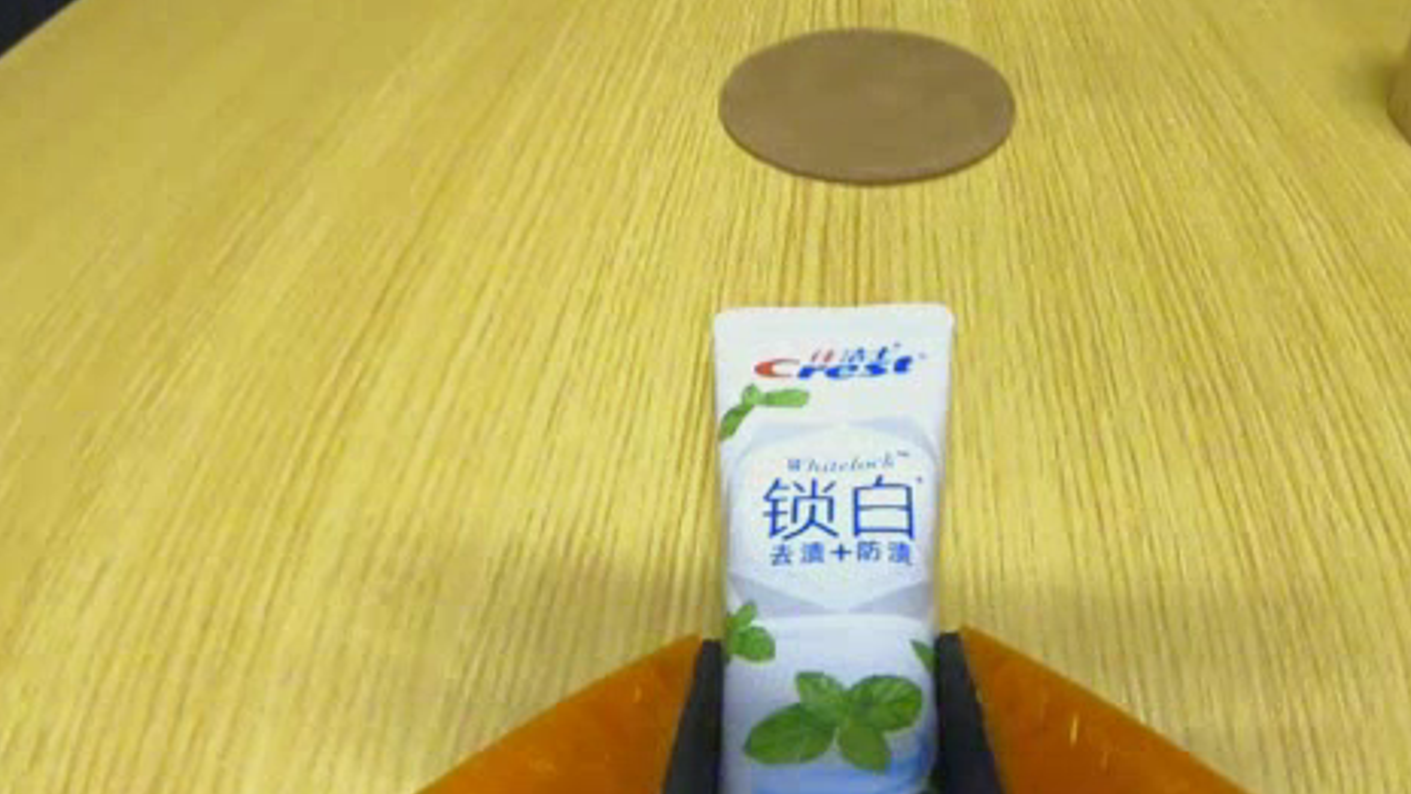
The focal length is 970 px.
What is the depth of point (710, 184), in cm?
27.2
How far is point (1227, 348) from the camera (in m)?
0.223
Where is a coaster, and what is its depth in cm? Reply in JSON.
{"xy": [865, 104], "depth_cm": 30.4}
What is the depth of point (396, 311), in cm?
22.6
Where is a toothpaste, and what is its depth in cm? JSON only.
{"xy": [831, 606], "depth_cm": 12.9}
